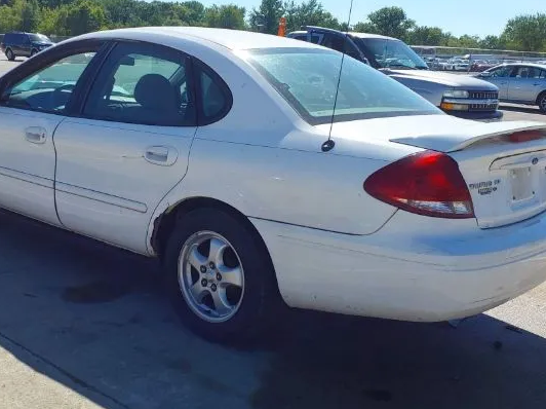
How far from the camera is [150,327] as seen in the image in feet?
13.4

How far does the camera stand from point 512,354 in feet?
13.2

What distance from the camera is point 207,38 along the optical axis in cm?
422

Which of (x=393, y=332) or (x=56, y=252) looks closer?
(x=393, y=332)

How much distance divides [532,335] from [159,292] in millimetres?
2280

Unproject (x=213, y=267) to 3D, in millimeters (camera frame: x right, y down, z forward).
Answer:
(-316, 338, 3858)

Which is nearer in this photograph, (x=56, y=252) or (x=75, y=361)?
(x=75, y=361)

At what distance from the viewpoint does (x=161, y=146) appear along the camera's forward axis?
3.95 metres

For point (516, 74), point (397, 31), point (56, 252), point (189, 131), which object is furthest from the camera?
point (397, 31)

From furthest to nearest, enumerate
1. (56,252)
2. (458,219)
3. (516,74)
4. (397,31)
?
(397,31), (516,74), (56,252), (458,219)

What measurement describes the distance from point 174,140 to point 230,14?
7661 cm

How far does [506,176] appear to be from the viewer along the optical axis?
11.7 ft

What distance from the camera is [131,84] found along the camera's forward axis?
4349 mm

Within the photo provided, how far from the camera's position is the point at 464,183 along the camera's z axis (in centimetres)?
329

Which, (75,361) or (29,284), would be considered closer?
(75,361)

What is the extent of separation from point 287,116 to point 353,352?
1.32 meters

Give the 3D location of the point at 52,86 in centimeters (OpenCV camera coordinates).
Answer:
(-148, -79, 482)

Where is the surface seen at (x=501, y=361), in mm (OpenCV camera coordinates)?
(1223, 839, 3913)

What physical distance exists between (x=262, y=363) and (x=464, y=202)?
130 cm

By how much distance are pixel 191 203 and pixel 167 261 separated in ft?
1.21

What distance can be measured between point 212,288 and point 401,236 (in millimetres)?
1161

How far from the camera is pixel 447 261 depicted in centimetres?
317

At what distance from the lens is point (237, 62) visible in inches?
154
